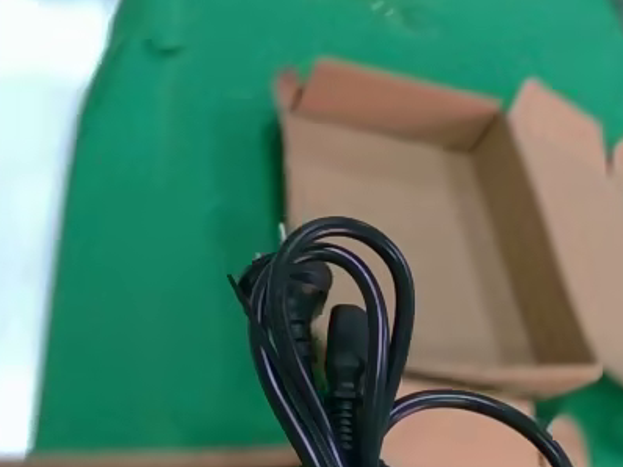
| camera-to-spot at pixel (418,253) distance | 0.480 m |
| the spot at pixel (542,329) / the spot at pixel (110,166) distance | 0.335 m |
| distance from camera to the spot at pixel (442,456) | 0.347 m |
